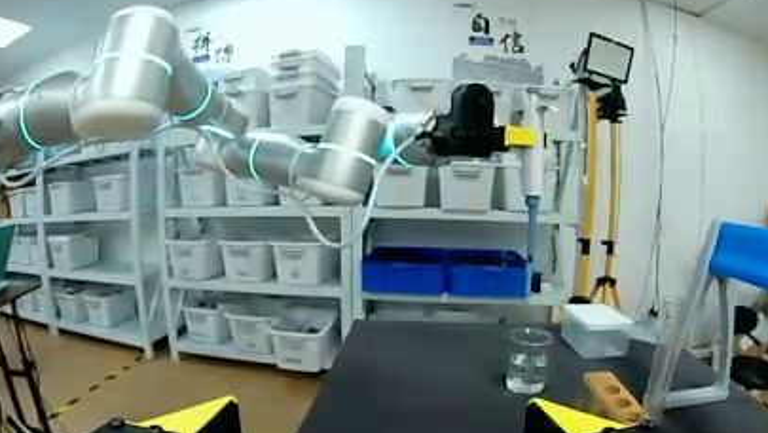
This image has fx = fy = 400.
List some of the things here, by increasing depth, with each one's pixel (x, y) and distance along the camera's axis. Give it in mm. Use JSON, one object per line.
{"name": "clear glass cup", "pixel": [526, 371], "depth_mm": 526}
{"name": "white plastic box", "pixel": [594, 331], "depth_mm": 629}
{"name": "white storage bin", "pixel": [467, 185], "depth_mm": 1828}
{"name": "white storage bin", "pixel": [406, 95], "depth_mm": 1846}
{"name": "white storage bin", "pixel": [401, 185], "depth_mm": 1899}
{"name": "blue plastic bin", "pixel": [471, 272], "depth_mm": 1907}
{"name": "blue plastic bin", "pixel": [402, 270], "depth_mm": 1954}
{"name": "white storage bin", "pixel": [302, 342], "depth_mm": 1987}
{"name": "white storage bin", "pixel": [296, 263], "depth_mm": 2080}
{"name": "white storage bin", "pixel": [239, 192], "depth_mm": 2112}
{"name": "white storage bin", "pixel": [243, 261], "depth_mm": 2127}
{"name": "white storage bin", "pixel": [186, 259], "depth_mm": 2128}
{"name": "white storage bin", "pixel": [196, 187], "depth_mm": 2131}
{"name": "white storage bin", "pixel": [249, 331], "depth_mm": 2155}
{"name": "white storage bin", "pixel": [203, 323], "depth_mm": 2270}
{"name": "white storage bin", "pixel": [69, 251], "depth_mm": 2300}
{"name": "white storage bin", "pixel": [78, 196], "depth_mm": 2339}
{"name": "white storage bin", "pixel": [105, 306], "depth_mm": 2358}

